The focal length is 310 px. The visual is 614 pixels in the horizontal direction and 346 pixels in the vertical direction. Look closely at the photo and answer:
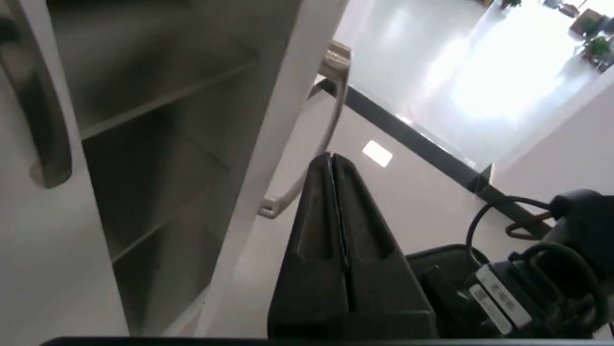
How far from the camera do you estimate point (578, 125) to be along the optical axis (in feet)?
3.376

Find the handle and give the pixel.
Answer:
(337, 112)

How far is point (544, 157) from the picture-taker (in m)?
1.116

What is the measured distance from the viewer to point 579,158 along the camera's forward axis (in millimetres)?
1056

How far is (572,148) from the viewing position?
1059mm

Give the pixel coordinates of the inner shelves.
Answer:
[164,96]

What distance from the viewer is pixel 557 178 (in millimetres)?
1115

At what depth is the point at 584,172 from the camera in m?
1.060

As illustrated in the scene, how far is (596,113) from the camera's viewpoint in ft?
3.278

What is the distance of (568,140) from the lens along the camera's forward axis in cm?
105.8
